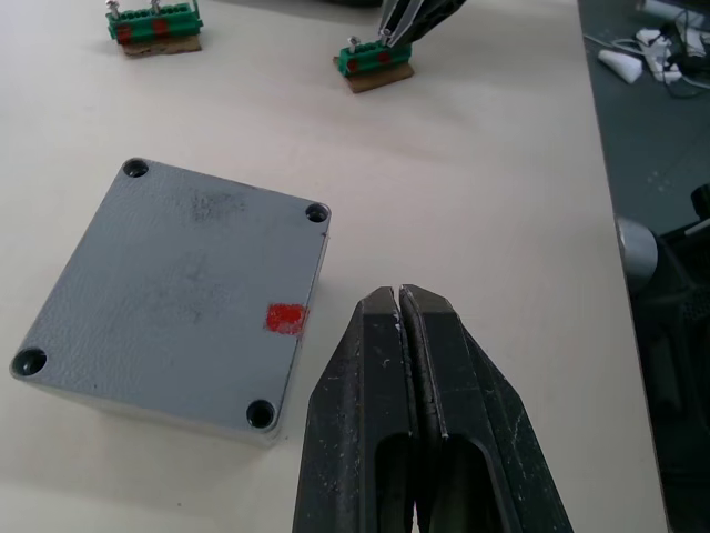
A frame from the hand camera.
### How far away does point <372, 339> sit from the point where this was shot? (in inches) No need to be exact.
3 in

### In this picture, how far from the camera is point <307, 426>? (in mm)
62 mm

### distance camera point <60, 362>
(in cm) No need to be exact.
11 cm

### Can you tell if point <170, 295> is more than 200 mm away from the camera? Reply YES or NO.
NO

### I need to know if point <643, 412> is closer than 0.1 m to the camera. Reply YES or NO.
NO

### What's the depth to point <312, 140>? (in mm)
235 mm

